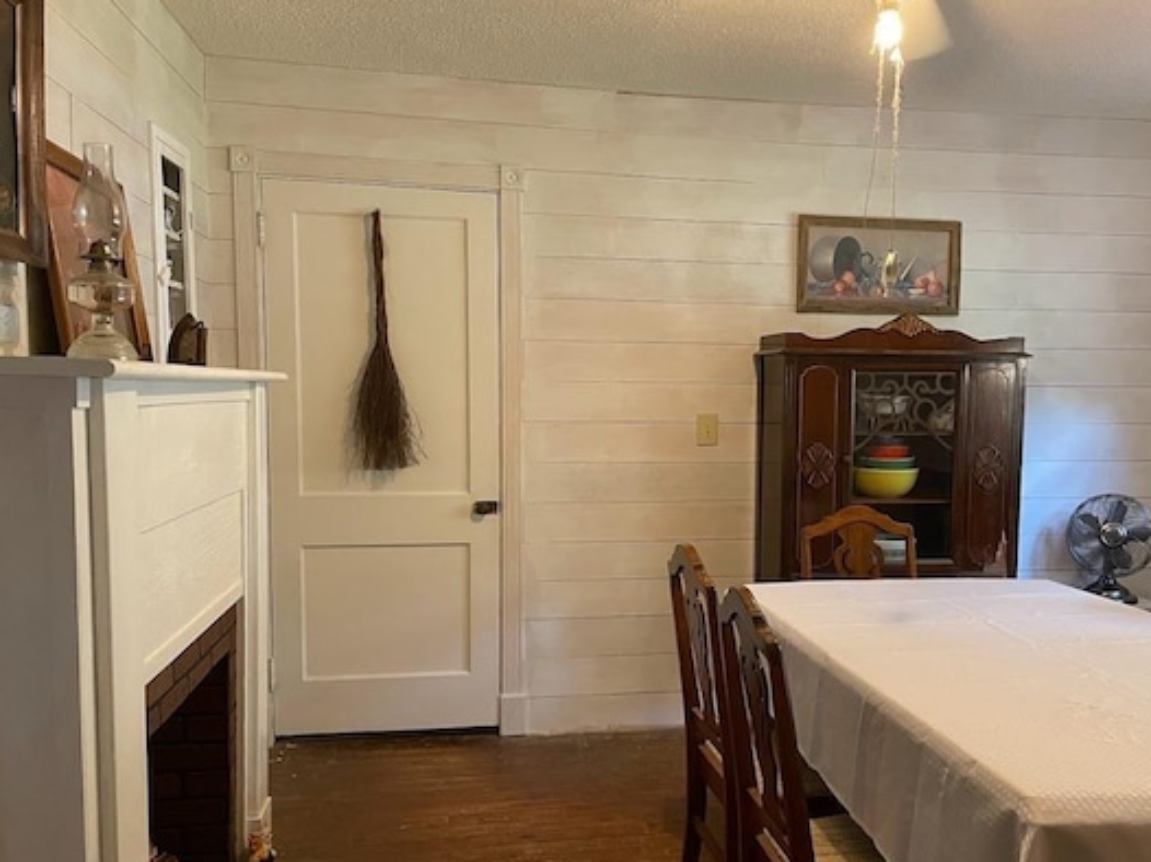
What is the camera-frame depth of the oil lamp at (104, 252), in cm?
178.4
